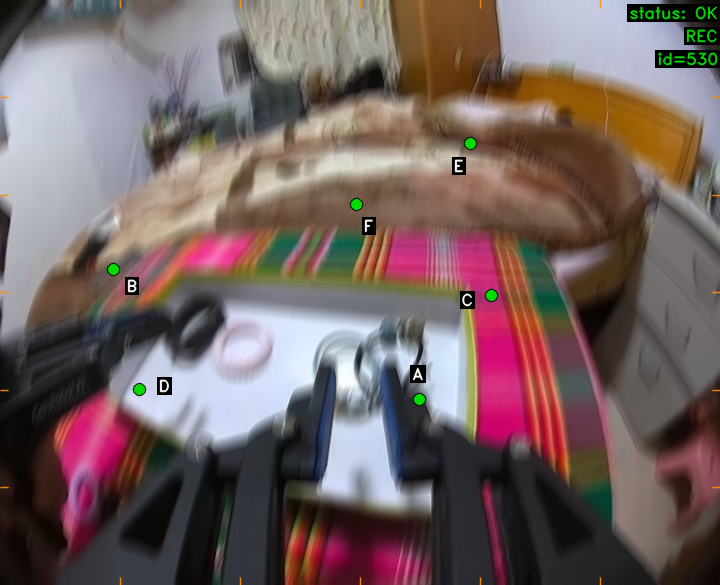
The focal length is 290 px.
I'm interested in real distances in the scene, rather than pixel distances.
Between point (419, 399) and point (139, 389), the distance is 24.3 centimeters.
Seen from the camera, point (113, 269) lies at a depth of 48.1 centimeters.
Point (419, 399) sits 9.3 centimeters from the camera.
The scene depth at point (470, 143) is 78.6 centimeters.
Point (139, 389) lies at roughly 18.8 centimeters from the camera.
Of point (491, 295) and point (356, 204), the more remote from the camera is point (356, 204).
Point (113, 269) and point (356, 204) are 58.7 centimeters apart.
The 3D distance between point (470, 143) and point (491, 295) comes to 77.5 centimeters.
